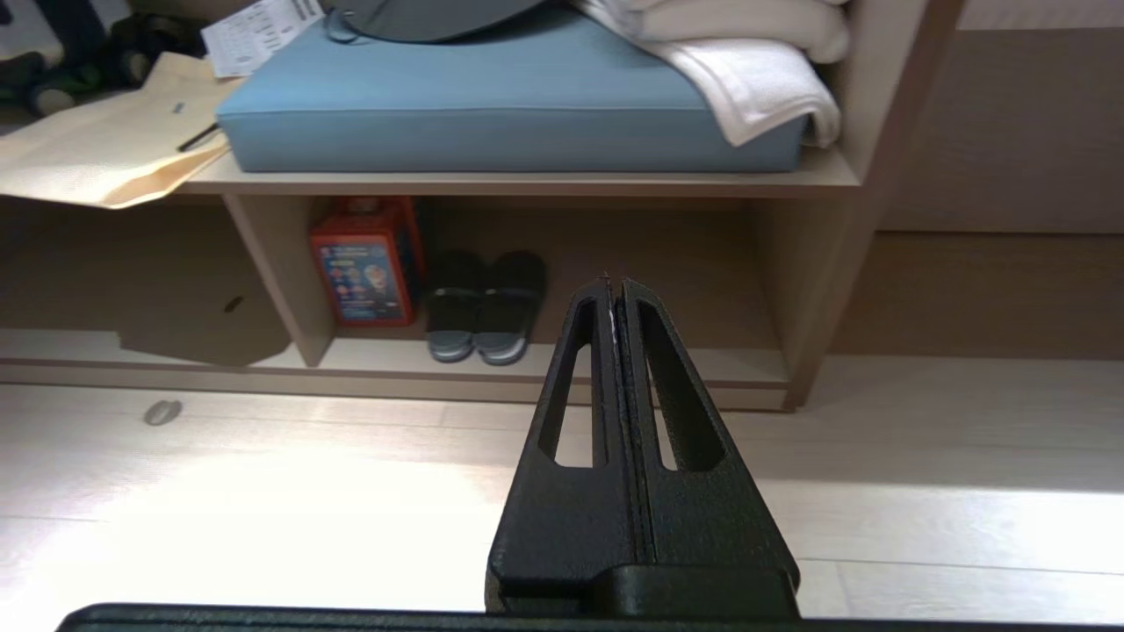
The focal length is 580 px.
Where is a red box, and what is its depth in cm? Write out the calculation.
Location: (369, 257)
Edges: (317, 262), (422, 260)
Size in pixels = √((422 - 317)² + (262 - 260)²) = 105 px
Real size ≈ 17.9 cm
Distance = focal length · real size / size in pixels = 580 · 17.9 / 105 = 98.9 cm
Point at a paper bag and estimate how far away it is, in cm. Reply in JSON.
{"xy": [95, 156], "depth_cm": 75.5}
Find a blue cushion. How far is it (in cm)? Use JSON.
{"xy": [532, 97], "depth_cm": 67.6}
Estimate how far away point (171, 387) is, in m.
1.023
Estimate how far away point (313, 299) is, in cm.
94.4
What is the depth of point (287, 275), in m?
0.866
